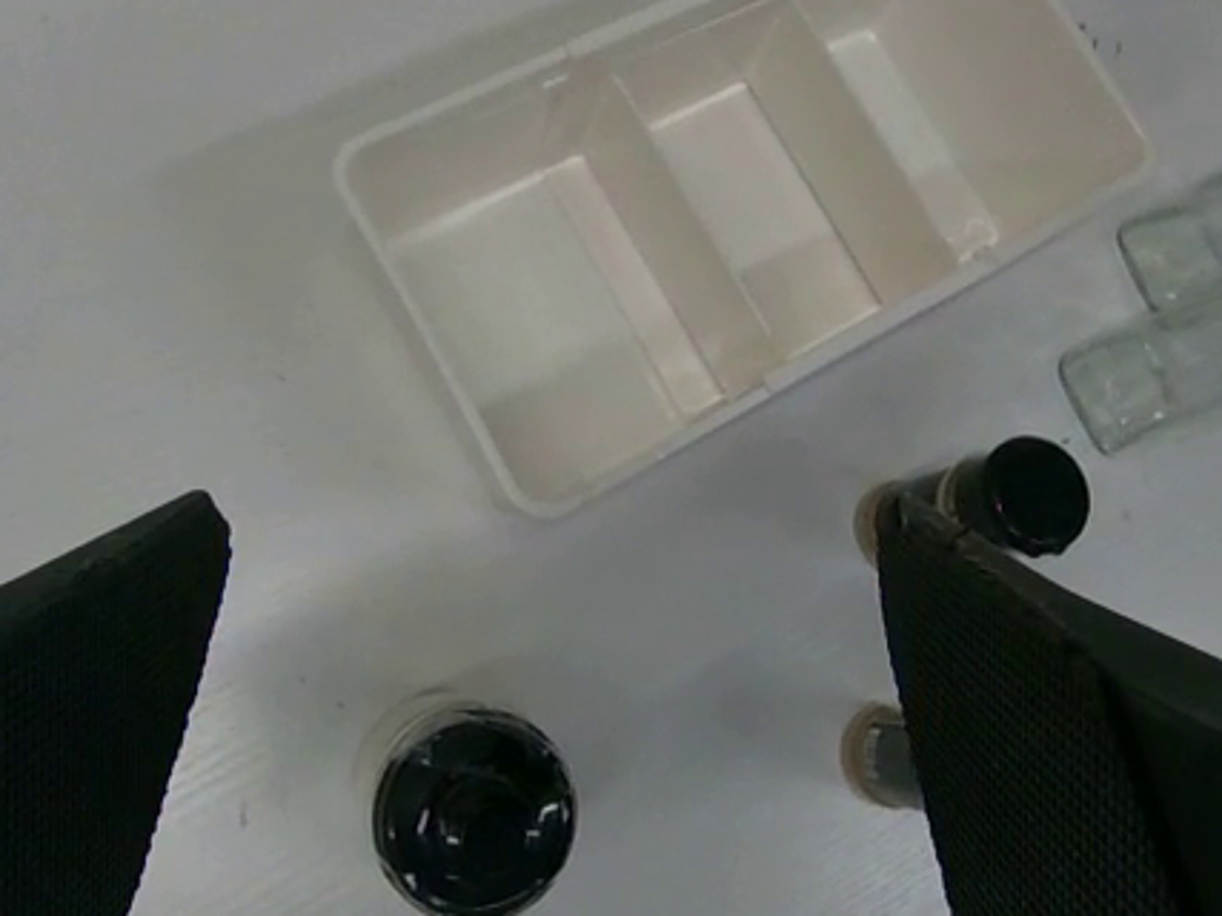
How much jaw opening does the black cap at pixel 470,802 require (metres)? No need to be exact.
0.06m

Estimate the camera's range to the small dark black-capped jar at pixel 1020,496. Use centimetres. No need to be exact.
38cm

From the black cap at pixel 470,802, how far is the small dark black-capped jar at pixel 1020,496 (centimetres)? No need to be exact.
21cm

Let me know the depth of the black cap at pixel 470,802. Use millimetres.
301mm

